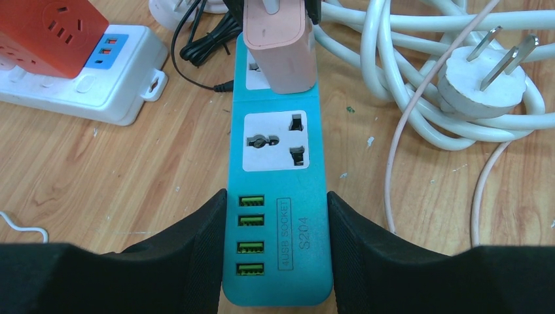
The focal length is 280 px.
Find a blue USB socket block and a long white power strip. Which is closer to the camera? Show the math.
Blue USB socket block: pixel (276, 251), depth ~ 12.5 cm
Long white power strip: pixel (120, 81), depth ~ 20.6 cm
Depths: 12.5 < 20.6
Closer: blue USB socket block
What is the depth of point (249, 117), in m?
0.152
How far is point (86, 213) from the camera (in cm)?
20.5
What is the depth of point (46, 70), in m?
0.216
